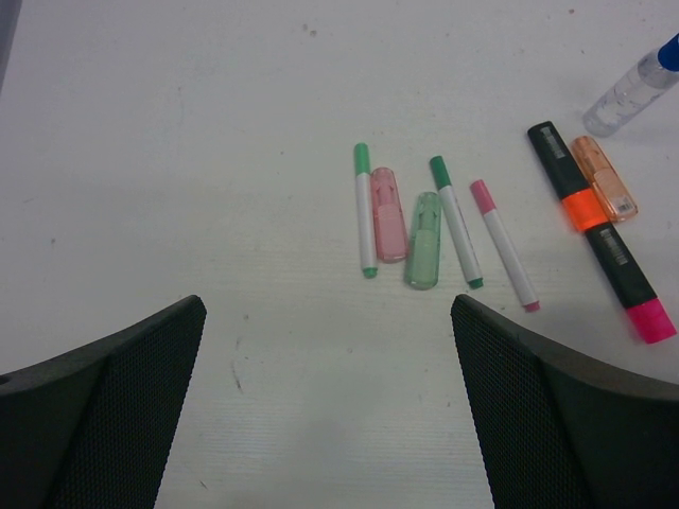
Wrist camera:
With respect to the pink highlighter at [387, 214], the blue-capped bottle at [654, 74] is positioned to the right in the frame.
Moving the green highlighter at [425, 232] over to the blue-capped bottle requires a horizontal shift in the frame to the right.
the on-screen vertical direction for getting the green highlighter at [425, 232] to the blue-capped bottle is up
